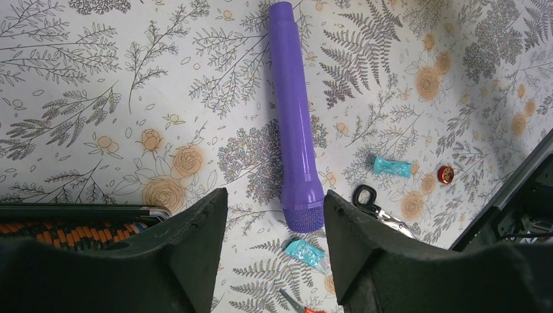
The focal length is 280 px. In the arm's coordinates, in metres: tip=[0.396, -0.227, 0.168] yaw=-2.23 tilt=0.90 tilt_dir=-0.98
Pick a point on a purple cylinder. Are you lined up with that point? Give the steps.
Purple cylinder: pixel (302, 197)
Spot straight below the gripper: (220, 172)
Error right in the image ≈ 0.073 m
Error up in the image ≈ -0.023 m
Image right, in the arm's axes = (cos(yaw), sin(yaw)) = (cos(-2.23), sin(-2.23)) = (-0.612, -0.790)
Image up, in the arm's axes = (-sin(yaw), cos(yaw)) = (0.790, -0.612)
Move = error right × image right + error up × image up = 0.073 × (-0.612, -0.790) + (-0.023) × (0.790, -0.612) = (-0.063, -0.044) m
New position = tip + move = (0.396, -0.227) + (-0.063, -0.044) = (0.333, -0.271) m
Length of the move = √((-0.063)² + (-0.044)²) = 0.077 m
Lined up (within 0.02 m)? 0.077 ≥ 0.02, so no
